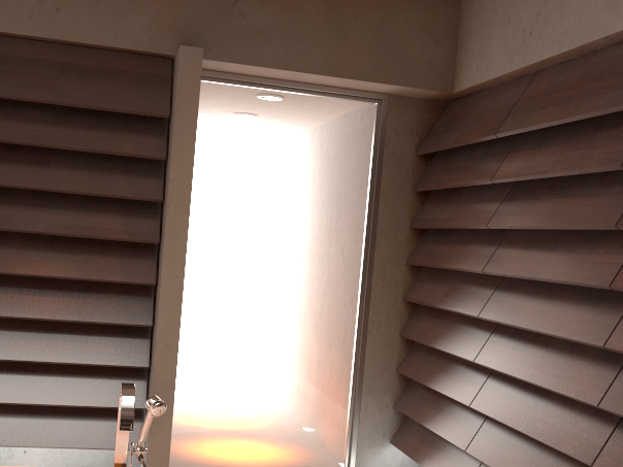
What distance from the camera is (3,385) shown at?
4.03 m

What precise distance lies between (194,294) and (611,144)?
2272 mm

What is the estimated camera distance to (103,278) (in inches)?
161

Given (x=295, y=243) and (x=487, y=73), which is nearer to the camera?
(x=487, y=73)

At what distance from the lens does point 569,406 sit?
10.3ft

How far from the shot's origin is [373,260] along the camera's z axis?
186 inches

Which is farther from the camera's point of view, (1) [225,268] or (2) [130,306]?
(1) [225,268]

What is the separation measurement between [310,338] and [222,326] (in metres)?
0.46

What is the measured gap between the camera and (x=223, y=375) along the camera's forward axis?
4575 millimetres

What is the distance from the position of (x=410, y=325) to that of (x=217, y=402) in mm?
1059

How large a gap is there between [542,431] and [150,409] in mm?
1419

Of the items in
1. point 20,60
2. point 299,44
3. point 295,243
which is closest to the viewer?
point 20,60

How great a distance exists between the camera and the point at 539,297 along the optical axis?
3.41 meters

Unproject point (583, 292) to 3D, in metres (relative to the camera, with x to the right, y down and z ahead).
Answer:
(0.95, 0.20, 3.16)

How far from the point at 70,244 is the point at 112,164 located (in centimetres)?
41

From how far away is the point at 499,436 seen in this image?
3616 mm

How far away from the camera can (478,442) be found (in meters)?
3.73

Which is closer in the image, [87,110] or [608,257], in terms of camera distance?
[608,257]

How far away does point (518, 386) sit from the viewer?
3.54 m

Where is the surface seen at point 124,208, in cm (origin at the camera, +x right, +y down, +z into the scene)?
(-85, -11, 418)

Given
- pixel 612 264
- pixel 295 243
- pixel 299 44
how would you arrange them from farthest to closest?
pixel 295 243
pixel 299 44
pixel 612 264

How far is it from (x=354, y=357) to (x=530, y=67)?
5.79 ft

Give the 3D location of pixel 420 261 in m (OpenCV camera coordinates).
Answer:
(0.54, 0.14, 4.56)
